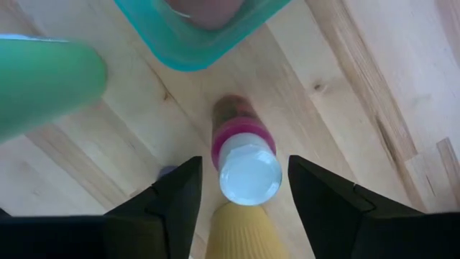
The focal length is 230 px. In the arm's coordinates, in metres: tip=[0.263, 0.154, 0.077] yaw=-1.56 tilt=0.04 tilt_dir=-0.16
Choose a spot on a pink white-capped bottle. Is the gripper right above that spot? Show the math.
Pink white-capped bottle: pixel (243, 155)
Going straight down, the gripper lands at: (251, 167)
Offset right in the image ~ -0.005 m
Offset up in the image ~ 0.011 m
Image right, in the arm's axes = (cos(yaw), sin(yaw)) = (cos(-1.56), sin(-1.56)) = (0.011, -1.000)
Image up, in the arm's axes = (-sin(yaw), cos(yaw)) = (1.000, 0.011)
Move = offset right * image right + offset up * image up = -0.005 * (0.011, -1.000) + 0.011 * (1.000, 0.011) = (0.011, 0.005) m
New position = tip + move = (0.263, 0.154) + (0.011, 0.005) = (0.274, 0.159) m
Distance to move = sqrt(0.011**2 + 0.005**2) = 0.012 m
Lined up (within 0.02 m)? 0.012 < 0.02, so yes
